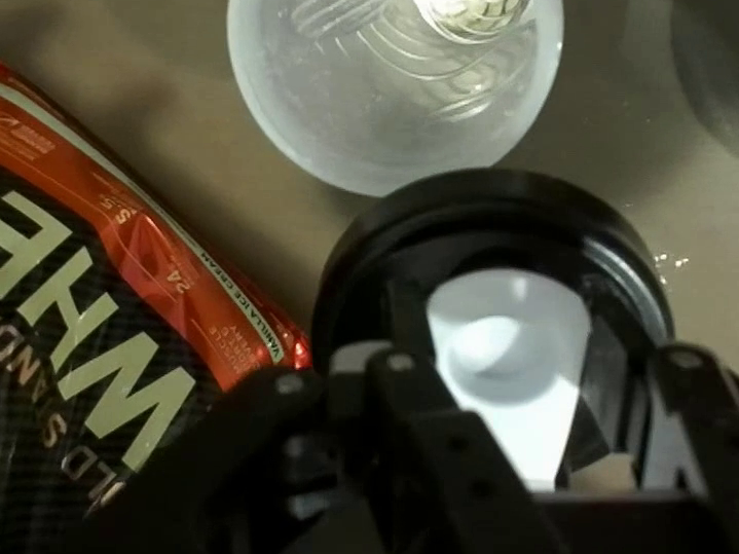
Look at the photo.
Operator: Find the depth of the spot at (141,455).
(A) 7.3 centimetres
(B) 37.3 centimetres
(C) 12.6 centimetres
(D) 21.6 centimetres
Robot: B
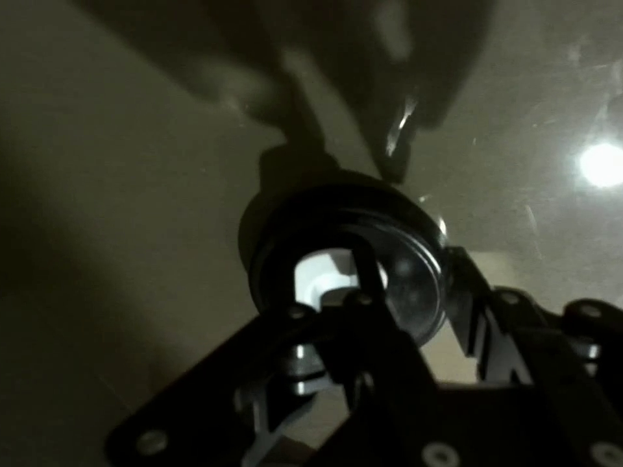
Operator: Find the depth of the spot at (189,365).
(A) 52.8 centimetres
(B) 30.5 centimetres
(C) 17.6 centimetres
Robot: B
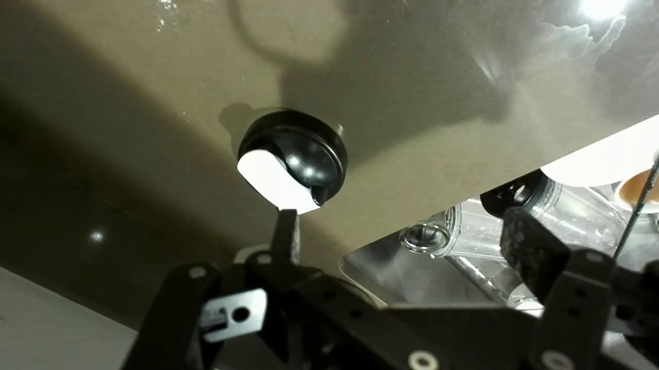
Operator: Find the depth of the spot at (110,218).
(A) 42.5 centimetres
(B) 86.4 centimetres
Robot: A
